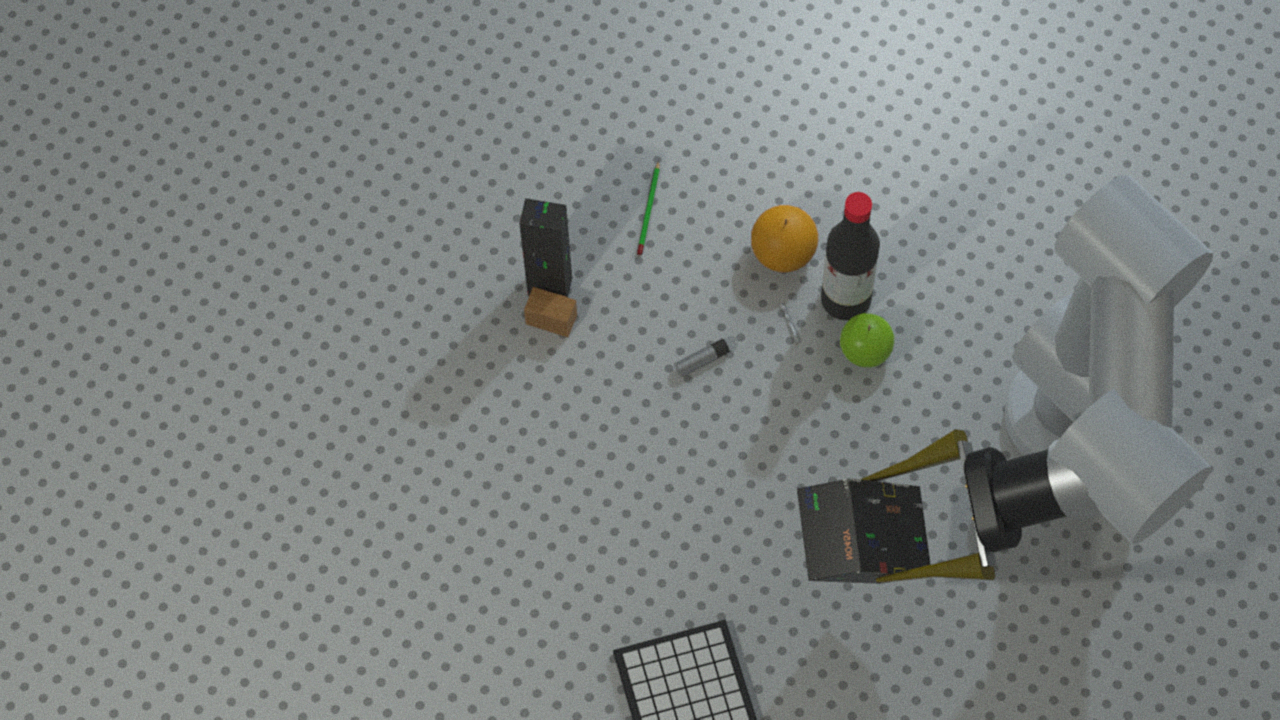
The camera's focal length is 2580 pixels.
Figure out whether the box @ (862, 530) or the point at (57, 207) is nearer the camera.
The box @ (862, 530) is in front.

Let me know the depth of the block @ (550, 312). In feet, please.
9.8 ft or so.

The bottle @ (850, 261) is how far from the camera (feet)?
9.5 ft from the camera.

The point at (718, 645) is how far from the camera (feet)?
Maybe 9.3 ft.

